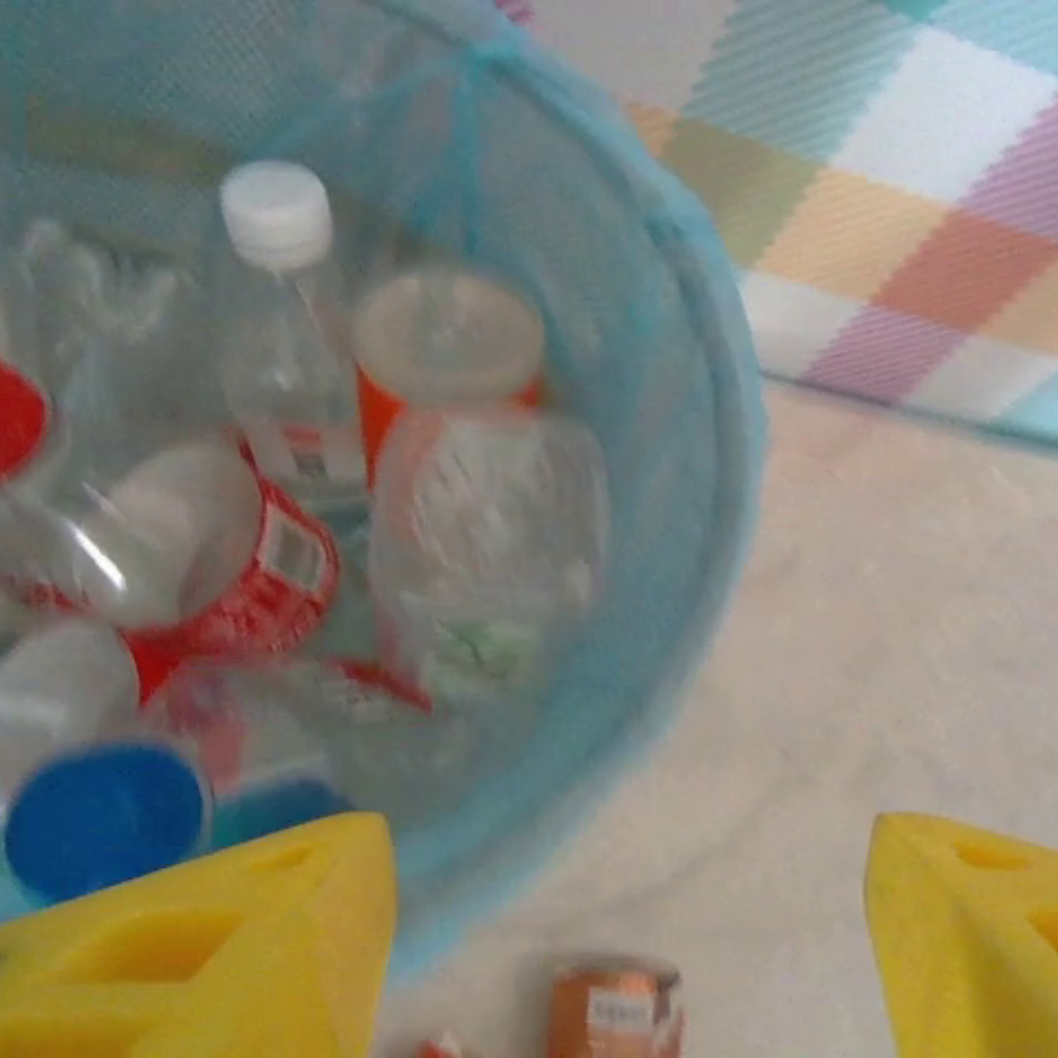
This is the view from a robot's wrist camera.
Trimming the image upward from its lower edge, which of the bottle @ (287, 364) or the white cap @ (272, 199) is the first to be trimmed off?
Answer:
the bottle
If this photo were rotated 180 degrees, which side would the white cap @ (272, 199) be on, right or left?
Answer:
right
